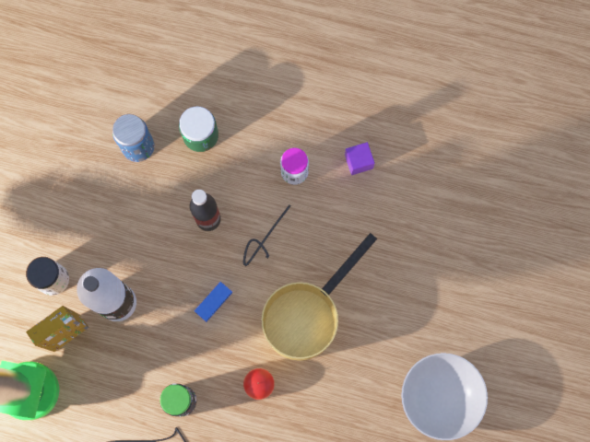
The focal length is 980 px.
- Depth reading at the bottle at (x=106, y=295)?
a: 7.95 m
b: 2.02 m
c: 4.01 m
- b
- what depth is the jar at (x=294, y=166) at
a: 2.24 m
b: 8.02 m
c: 4.24 m
- a
- In this picture, how far from the camera is the pot at (x=306, y=313)?
a: 2.27 m
b: 1.35 m
c: 6.41 m
d: 3.81 m
- a
- Camera-to-pixel (x=160, y=229) range?
a: 2.31 m
b: 1.57 m
- a
- Where along the depth axis is pixel (x=204, y=219), counting from the camera?
a: 3.38 m
b: 2.18 m
- b
